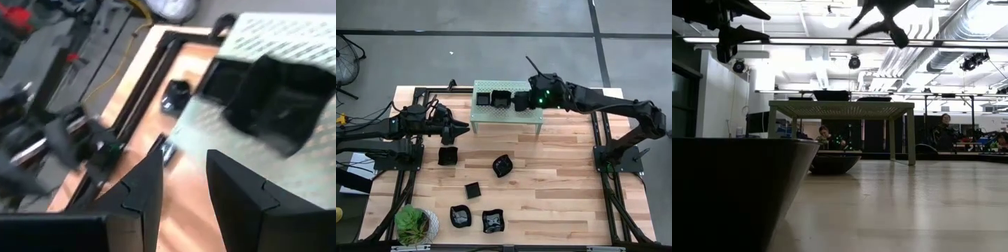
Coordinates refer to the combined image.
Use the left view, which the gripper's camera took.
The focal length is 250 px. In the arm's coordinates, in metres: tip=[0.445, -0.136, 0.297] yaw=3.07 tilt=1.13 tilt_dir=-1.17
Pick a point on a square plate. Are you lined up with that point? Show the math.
Square plate: at (280, 98)
Where the gripper would land if it went straight down: (308, 214)
Gap right in the image: about 0.010 m, after correcting for the viewing angle (in raw pixels, the point is left of the landing spot)
Gap up in the image: about 0.111 m
Image right, in the arm's axes = (cos(yaw), sin(yaw)) = (cos(3.07), sin(3.07)) = (-0.997, 0.072)
Image up, in the arm's axes = (-sin(yaw), cos(yaw)) = (-0.072, -0.997)
Move = gap right * image right + gap up * image up = 0.010 * (-0.997, 0.072) + 0.111 * (-0.072, -0.997) = (-0.018, -0.110) m
Target = tip + move = (0.445, -0.136) + (-0.018, -0.110) = (0.427, -0.246) m
Length of the move = sqrt((-0.018)^2 + (-0.110)^2) = 0.111 m
Lined up (within 0.02 m)? 0.111 >= 0.02, so no
